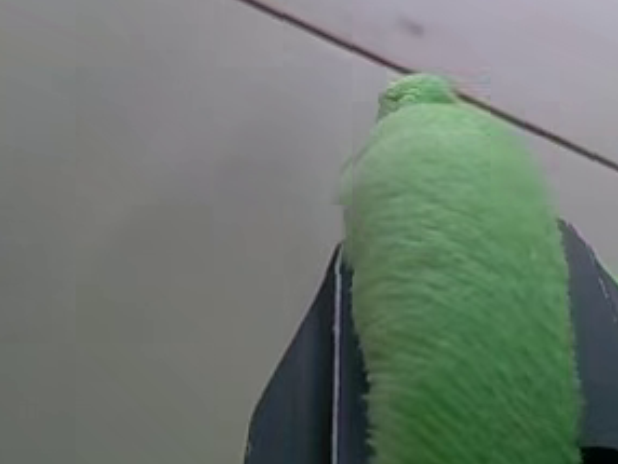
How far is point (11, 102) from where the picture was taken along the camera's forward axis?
159 millimetres

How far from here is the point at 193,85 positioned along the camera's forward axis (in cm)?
17.7

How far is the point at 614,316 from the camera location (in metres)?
0.071

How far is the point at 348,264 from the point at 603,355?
0.023 metres

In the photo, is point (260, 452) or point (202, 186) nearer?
point (260, 452)

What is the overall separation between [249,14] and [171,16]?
1.9 cm

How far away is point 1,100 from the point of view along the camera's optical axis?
159mm

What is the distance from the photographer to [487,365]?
0.063 m

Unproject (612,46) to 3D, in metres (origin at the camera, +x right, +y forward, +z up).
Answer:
(0.090, 0.247, 0.055)

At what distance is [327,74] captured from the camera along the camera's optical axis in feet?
0.636

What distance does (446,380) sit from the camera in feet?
0.206

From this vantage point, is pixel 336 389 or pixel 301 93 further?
pixel 301 93

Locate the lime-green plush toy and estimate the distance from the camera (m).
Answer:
[465,365], 0.063 m

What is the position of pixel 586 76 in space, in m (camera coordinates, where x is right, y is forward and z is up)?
(0.078, 0.234, 0.044)

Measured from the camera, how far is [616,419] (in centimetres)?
6.2

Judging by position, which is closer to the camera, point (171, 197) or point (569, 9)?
point (171, 197)

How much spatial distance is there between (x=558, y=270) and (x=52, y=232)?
0.327ft
